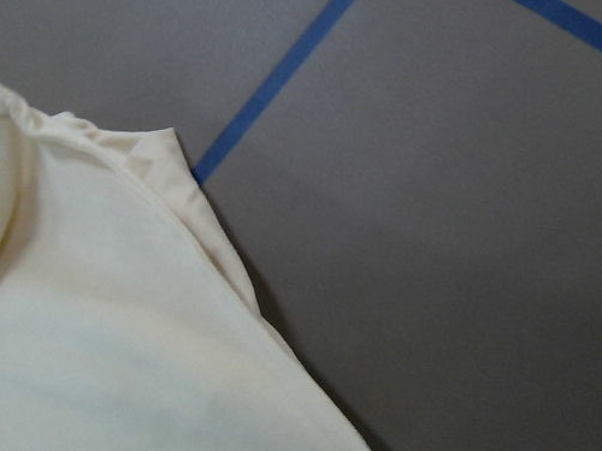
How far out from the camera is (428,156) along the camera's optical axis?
23.3cm

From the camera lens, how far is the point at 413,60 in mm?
241

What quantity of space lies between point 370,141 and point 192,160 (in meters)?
0.09

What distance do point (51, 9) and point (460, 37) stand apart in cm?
22.9

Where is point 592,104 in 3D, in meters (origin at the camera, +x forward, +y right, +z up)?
(0.214, 0.116, 0.048)

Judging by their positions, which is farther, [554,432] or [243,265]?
[243,265]

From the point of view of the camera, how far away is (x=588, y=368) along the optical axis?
0.20 metres

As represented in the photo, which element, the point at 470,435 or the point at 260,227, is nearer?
the point at 470,435

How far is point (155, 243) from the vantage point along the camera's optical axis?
255mm

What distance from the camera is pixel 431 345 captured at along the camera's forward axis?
221mm

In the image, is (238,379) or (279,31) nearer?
(238,379)

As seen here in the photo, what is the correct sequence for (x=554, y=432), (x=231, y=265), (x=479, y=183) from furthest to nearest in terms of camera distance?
(x=231, y=265), (x=479, y=183), (x=554, y=432)

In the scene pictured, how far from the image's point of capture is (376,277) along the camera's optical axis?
0.762 ft

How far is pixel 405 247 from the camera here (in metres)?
0.23

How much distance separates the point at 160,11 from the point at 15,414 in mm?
209

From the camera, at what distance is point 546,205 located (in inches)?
8.43

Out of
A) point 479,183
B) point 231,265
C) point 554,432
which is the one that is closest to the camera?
point 554,432

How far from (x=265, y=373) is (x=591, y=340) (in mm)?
124

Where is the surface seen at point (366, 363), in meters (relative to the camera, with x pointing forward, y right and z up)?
(0.228, 0.027, -0.056)

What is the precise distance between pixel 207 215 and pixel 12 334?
0.358ft

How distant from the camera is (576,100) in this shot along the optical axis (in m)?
0.22

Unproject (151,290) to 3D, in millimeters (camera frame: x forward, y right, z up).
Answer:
(252, -66, -29)

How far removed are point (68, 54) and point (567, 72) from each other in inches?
9.96
